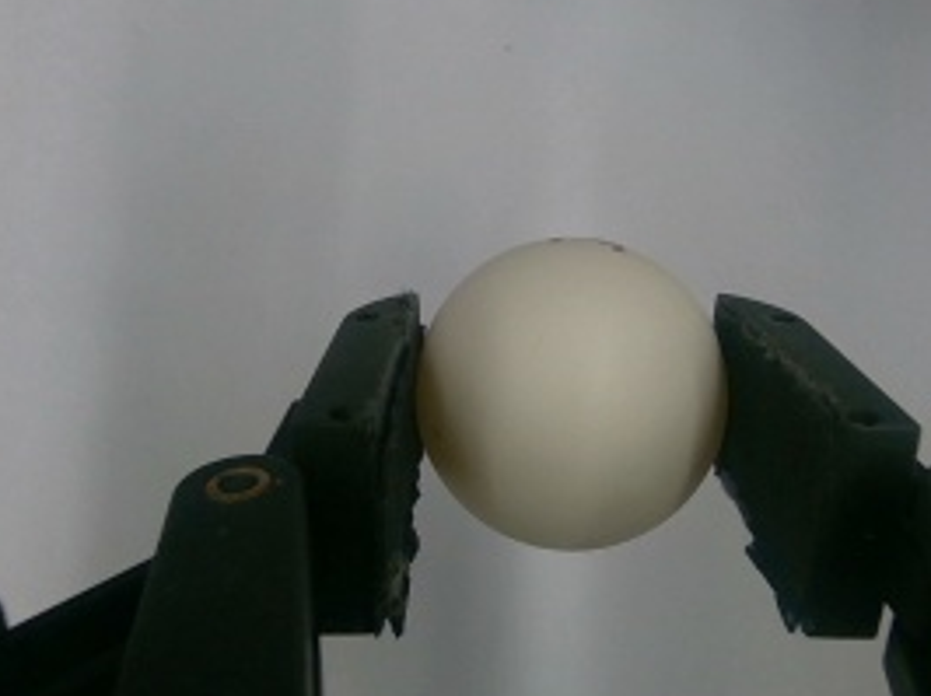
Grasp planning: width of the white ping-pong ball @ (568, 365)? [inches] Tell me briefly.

The width of the white ping-pong ball @ (568, 365) is 1.3 inches.

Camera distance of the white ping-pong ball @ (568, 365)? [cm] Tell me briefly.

From the viewpoint of this photo, the white ping-pong ball @ (568, 365) is 7.5 centimeters away.

